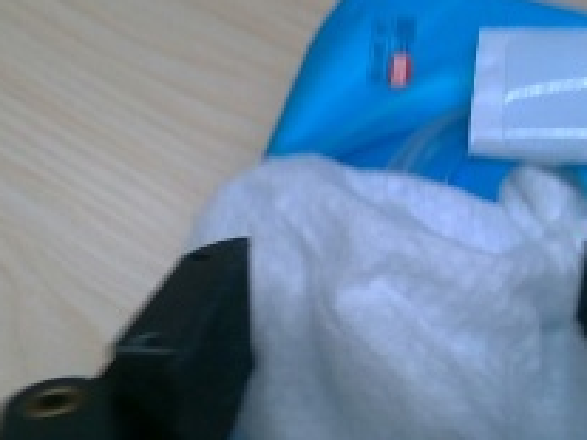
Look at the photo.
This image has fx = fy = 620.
The camera is separated from the point at (131, 75) by 25.0 cm.
Between the point at (188, 282) and the point at (137, 89), the one more in the foreground is the point at (188, 282).
The estimated distance from the point at (1, 208) to the point at (134, 202) is 4.0 cm.
In the real scene, the point at (4, 359) and the point at (131, 75) are separated by 12.3 cm, point to point.
In this image, the depth of the point at (1, 208) is roughly 20.4 cm.
Of the point at (55, 228) and the point at (4, 359), the more distant from the viewpoint is the point at (55, 228).
The 3D distance between the point at (137, 89) and the point at (188, 282) comes to 17.9 cm.
As far as I can tell, the point at (134, 202) is 20.9 cm from the camera.
